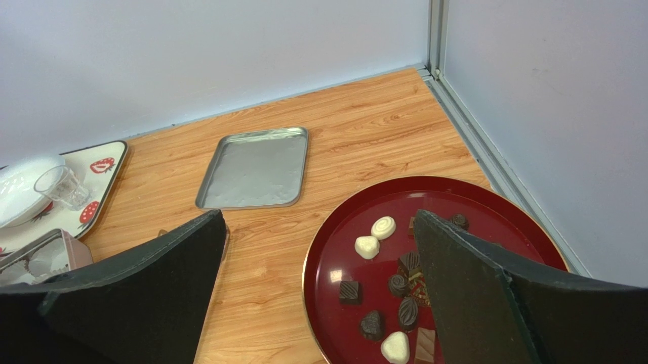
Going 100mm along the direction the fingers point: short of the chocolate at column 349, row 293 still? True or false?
false
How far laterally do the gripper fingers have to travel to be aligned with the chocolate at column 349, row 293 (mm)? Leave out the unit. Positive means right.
37
